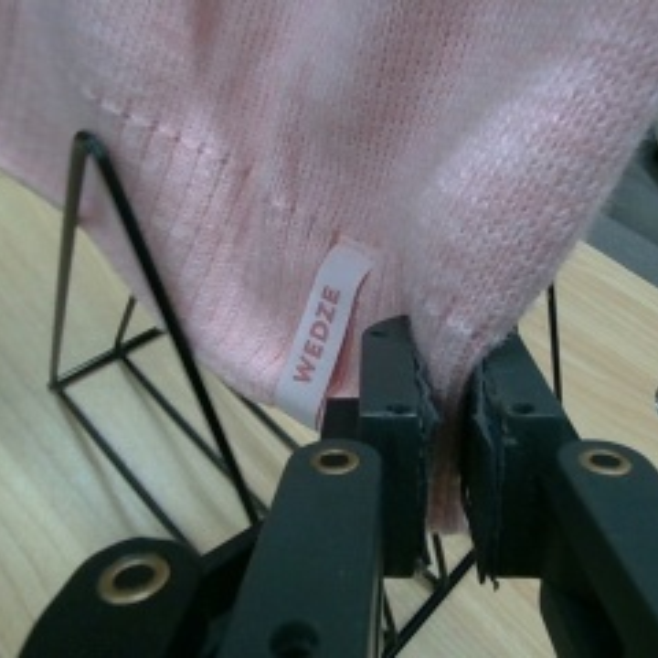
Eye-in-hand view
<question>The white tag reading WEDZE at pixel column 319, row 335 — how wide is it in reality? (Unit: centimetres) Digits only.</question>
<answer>1.1</answer>
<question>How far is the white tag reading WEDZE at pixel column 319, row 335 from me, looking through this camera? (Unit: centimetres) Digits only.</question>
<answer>13.2</answer>
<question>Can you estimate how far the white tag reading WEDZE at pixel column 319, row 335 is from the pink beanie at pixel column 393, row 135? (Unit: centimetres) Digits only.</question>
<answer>4.6</answer>
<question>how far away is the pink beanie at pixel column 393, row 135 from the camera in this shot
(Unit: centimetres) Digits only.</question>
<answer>10.8</answer>
